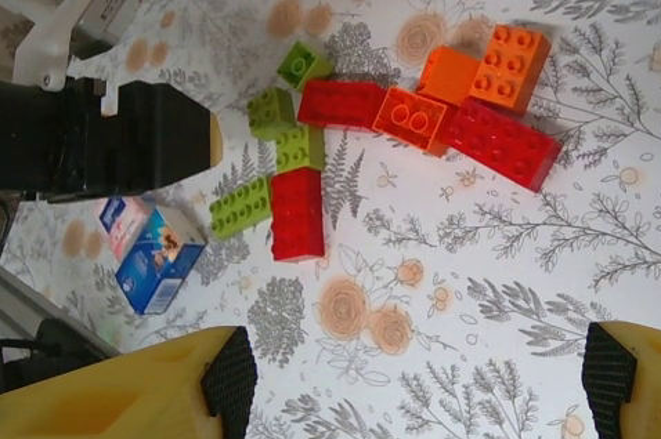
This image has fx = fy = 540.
Operator: If every pixel's x were replaced by width minus x, which side would the orange brick seen at (451, 71) land on, right or left?
(1) right
(2) left
Robot: (2) left
Operator: Would a gripper entering from the right border of the photo reach the orange brick seen at (451, 71) sooner than one entering from the left border?
(1) yes
(2) no
Robot: (1) yes
